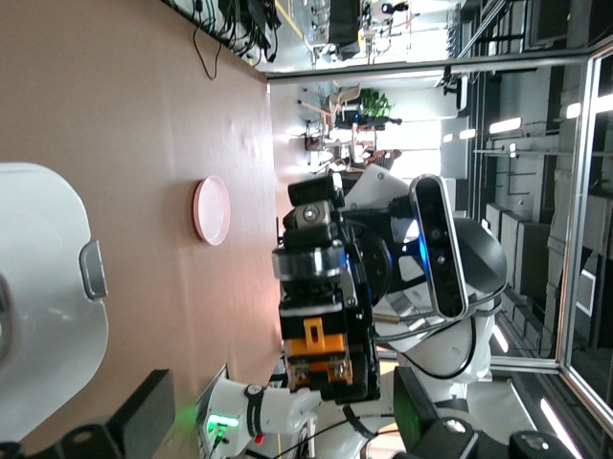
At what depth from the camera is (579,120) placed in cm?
115.2

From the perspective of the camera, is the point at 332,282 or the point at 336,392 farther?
the point at 336,392

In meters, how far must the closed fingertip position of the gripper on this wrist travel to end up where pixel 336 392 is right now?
0.051

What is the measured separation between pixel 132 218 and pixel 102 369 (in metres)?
0.276

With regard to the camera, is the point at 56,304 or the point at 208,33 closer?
the point at 56,304

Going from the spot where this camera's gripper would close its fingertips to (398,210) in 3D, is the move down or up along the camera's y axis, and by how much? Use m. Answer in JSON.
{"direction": "up", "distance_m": 0.081}

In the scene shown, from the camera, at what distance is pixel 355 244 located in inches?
10.72

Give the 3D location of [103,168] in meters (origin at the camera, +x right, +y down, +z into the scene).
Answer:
(-0.357, -0.113, 0.640)

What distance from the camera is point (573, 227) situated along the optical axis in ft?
3.953

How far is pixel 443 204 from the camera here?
0.284 m

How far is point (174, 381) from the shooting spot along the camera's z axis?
0.851 meters

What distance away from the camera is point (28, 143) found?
50.1 centimetres

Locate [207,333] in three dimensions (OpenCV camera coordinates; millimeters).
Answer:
(-280, 274, 1016)

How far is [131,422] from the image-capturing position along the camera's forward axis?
0.375ft

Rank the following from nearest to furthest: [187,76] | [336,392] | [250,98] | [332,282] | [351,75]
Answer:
[332,282], [336,392], [187,76], [250,98], [351,75]

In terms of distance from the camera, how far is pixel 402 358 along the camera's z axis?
1.979 ft

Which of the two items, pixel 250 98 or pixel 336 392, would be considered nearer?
pixel 336 392

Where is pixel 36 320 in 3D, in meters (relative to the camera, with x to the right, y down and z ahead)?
(-0.256, 0.082, 0.345)

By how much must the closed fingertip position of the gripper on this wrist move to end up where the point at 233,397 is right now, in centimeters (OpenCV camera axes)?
(-19.5, 37.8, 82.9)

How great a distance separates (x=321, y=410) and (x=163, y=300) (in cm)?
48.1

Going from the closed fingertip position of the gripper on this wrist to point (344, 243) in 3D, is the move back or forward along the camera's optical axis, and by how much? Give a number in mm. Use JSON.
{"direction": "forward", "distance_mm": 49}

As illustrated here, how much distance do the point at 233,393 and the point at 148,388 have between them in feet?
3.156

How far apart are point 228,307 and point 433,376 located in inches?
29.70

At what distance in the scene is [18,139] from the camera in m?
0.487

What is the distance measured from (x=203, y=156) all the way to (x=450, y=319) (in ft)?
2.813

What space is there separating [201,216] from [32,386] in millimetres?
666

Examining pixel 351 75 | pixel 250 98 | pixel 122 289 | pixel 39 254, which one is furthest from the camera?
pixel 351 75
